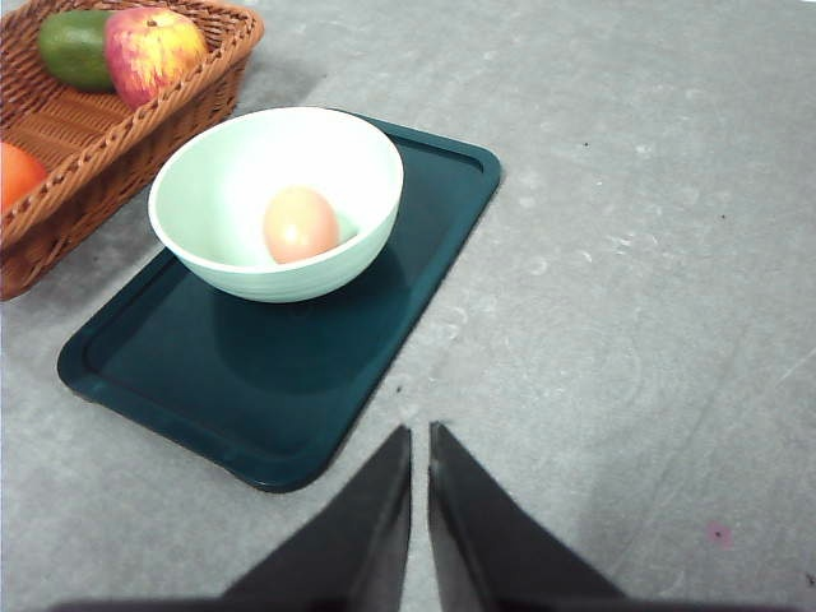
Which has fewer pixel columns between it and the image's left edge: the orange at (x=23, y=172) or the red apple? the orange
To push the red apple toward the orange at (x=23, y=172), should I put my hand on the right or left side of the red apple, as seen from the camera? right
